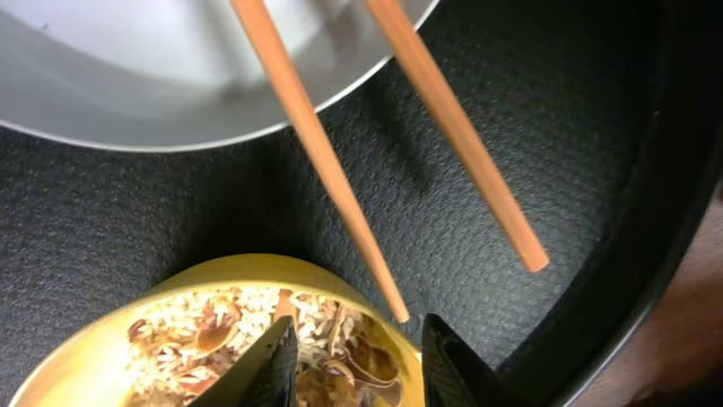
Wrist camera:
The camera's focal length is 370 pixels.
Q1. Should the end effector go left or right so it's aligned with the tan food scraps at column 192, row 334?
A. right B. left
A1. B.

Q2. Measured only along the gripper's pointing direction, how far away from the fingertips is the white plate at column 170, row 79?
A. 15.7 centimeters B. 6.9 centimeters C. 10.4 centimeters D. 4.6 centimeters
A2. D.

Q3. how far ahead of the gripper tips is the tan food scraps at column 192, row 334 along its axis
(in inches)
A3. 0.7 inches.

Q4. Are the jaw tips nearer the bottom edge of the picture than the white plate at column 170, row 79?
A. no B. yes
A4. B.

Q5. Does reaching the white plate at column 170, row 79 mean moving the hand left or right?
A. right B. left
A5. B.

